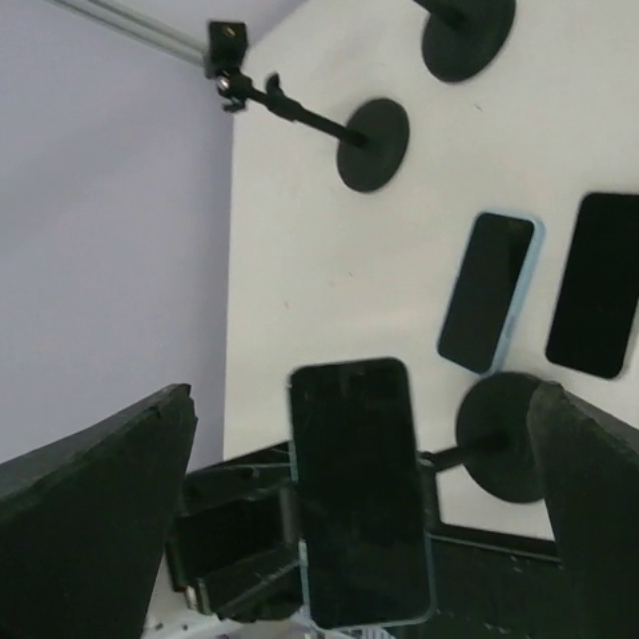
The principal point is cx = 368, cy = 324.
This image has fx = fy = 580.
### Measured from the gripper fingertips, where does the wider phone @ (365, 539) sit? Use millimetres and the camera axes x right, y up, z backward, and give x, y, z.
(0, -101, -167)

